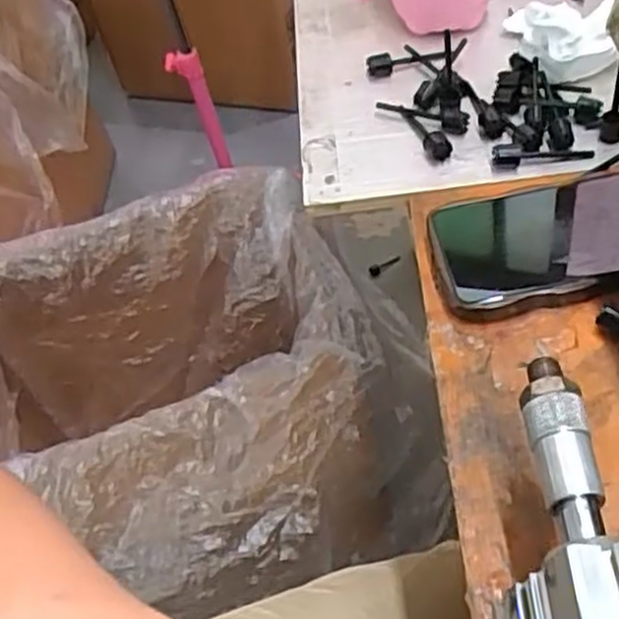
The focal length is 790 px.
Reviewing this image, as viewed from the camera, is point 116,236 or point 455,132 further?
point 116,236

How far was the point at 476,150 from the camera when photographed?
1.618ft

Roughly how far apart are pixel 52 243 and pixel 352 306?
0.338m

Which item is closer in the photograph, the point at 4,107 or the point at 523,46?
the point at 523,46

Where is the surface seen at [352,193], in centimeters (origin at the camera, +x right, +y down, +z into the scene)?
(2.7, -7.2, 48.5)

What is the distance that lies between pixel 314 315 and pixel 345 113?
0.877 ft

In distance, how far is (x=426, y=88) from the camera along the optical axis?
51.9 centimetres

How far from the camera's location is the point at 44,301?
2.924ft

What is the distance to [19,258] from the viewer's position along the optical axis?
2.877ft

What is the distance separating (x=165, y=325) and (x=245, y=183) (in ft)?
0.635

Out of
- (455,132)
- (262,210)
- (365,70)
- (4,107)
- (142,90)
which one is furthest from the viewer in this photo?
(142,90)

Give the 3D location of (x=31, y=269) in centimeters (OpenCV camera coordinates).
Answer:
(-28.5, -4.3, 87.0)

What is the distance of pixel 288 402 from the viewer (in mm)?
684

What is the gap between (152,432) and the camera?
28.40 inches

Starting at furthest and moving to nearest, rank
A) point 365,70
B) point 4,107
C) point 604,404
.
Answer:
1. point 4,107
2. point 365,70
3. point 604,404

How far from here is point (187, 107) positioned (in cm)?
168.9

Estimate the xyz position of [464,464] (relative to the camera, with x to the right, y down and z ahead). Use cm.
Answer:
(7.2, 7.2, 36.1)

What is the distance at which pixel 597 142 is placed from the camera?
47.8 cm

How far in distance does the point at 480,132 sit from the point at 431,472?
0.474 meters

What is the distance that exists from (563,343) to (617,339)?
2.7 centimetres

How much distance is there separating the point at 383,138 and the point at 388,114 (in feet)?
0.060

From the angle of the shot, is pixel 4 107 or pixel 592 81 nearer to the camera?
pixel 592 81

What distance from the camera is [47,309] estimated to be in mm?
900
